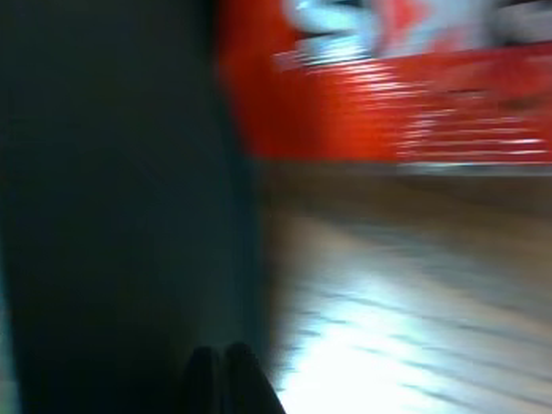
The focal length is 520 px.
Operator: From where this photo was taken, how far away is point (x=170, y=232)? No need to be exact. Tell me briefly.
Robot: The camera sees point (x=170, y=232) at a depth of 0.10 m.
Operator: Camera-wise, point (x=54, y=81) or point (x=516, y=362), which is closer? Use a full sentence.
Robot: In the depth comparison of point (x=54, y=81) and point (x=516, y=362), the closer one is point (x=54, y=81).
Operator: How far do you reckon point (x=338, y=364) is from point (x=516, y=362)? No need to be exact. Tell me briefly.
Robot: Point (x=338, y=364) and point (x=516, y=362) are 0.04 m apart.
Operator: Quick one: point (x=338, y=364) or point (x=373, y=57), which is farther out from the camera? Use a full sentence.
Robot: Given point (x=373, y=57) and point (x=338, y=364), the farther one from the lens is point (x=338, y=364).
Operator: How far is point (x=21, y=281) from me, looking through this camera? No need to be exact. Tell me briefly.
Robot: Looking through the camera, point (x=21, y=281) is about 0.07 m away.
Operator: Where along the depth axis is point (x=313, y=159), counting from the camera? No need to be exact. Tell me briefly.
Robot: The picture puts point (x=313, y=159) at a depth of 0.12 m.
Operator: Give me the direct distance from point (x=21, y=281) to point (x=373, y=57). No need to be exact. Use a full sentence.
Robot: Point (x=373, y=57) lies at a distance from point (x=21, y=281) of about 0.07 m.
